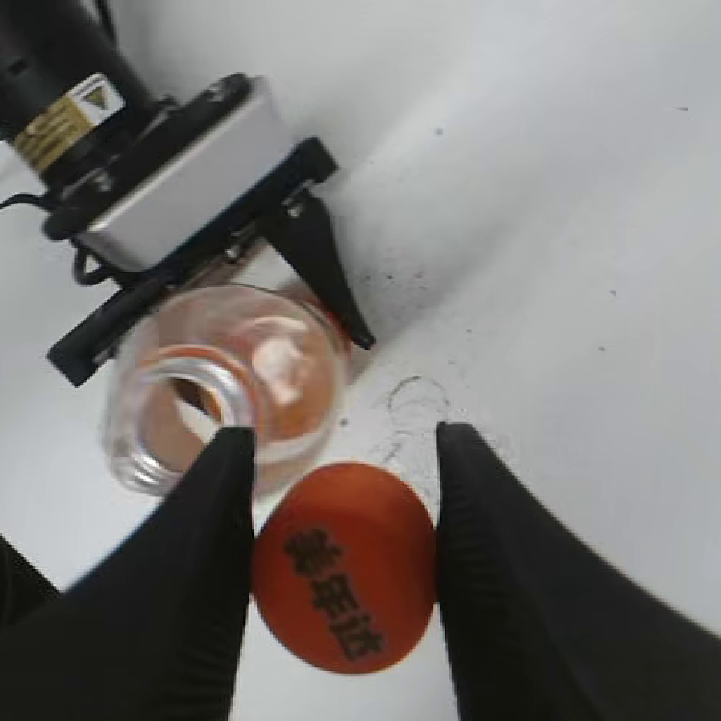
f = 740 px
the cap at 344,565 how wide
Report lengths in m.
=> It's about 0.027 m across.
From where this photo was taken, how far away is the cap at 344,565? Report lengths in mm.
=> Around 104 mm.
